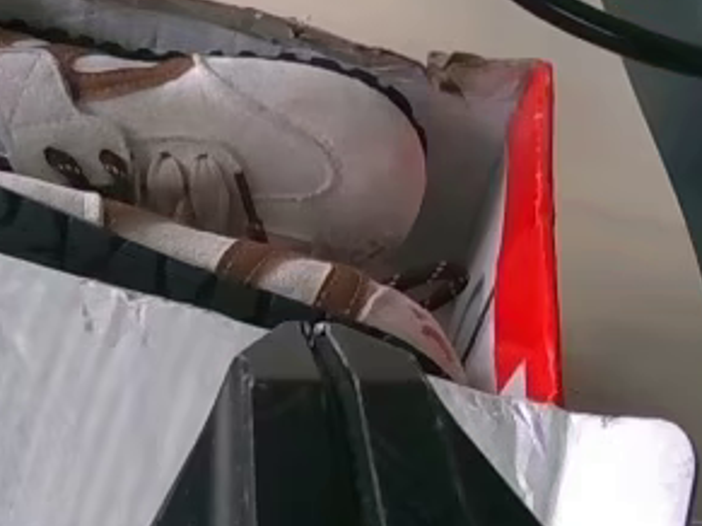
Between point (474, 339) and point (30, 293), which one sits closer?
point (30, 293)

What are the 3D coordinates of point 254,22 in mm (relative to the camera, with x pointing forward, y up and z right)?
(212, 53, -22)

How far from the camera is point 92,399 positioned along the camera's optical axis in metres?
0.125

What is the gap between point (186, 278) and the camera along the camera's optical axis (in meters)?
0.156

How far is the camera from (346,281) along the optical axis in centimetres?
16.8

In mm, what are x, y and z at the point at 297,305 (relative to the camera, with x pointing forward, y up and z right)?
(160, -7, -9)

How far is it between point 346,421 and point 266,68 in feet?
0.472

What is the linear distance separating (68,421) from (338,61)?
0.113 m

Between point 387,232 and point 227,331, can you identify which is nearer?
point 227,331

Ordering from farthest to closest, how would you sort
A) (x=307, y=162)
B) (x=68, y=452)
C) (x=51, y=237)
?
1. (x=307, y=162)
2. (x=51, y=237)
3. (x=68, y=452)

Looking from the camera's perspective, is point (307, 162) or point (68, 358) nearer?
point (68, 358)

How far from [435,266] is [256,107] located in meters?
0.054

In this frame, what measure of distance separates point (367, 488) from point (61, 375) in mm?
74

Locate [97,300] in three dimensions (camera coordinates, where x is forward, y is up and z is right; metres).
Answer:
(0.132, -0.005, -0.036)

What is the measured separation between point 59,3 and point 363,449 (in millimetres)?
186

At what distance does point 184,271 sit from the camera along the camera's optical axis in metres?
0.157

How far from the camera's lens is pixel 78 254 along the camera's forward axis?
0.157 metres

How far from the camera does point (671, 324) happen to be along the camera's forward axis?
32.6 cm

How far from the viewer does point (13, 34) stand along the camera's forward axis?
8.76 inches

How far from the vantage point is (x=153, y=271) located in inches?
6.18

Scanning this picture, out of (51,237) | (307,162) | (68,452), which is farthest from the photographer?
(307,162)

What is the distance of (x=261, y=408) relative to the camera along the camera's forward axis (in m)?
0.072

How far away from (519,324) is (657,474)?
50 mm
